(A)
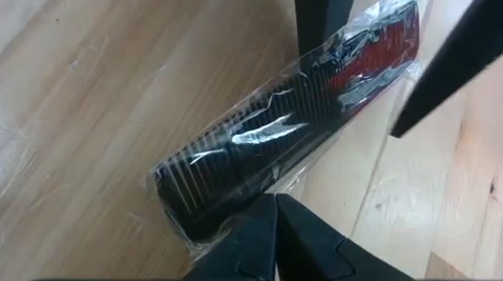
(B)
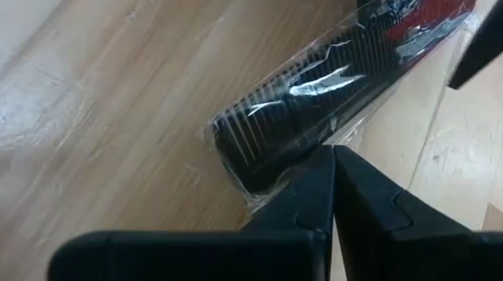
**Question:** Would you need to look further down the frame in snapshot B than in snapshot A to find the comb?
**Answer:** no

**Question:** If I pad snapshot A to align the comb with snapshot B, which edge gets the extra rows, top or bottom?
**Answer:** bottom

